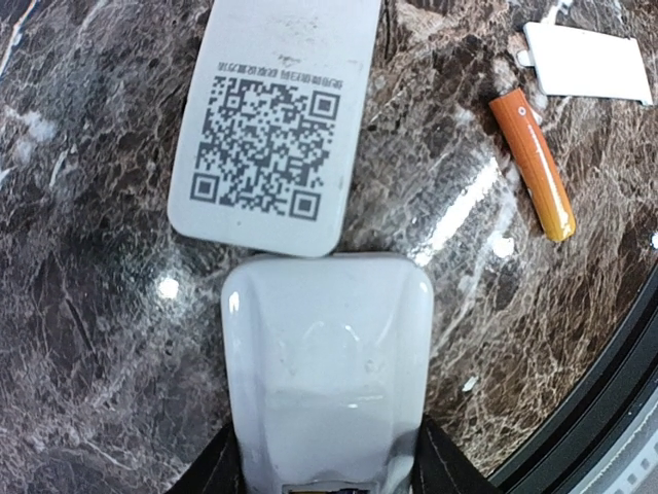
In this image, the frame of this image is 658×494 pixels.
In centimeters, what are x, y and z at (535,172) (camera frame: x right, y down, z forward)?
(5.7, -2.0, 8.0)

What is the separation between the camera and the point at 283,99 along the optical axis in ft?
0.206

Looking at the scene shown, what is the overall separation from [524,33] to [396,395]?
10.9 cm

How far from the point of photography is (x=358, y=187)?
87mm

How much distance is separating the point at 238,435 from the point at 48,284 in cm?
7.3

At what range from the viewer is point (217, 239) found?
0.066 m

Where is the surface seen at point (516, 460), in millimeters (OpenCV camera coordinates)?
(74, 80, 102)

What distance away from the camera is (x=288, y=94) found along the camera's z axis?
0.063 metres

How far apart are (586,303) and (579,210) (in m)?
0.032

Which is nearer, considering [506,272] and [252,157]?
[252,157]

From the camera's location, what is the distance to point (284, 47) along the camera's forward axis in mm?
61

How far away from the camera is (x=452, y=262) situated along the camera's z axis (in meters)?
0.091

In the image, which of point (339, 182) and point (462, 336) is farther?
point (462, 336)

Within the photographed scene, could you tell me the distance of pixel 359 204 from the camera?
0.087 meters

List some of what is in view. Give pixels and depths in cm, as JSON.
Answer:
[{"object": "remote", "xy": [276, 113], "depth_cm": 6.3}, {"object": "flat white cover", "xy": [589, 64], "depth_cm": 8.0}, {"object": "white casing", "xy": [327, 349], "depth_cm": 7.2}, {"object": "tabletop", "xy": [82, 308], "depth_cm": 8.8}]

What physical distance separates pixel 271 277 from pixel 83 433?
9.8 cm

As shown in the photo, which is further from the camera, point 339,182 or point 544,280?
point 544,280

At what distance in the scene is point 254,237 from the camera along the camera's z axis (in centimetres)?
6.6
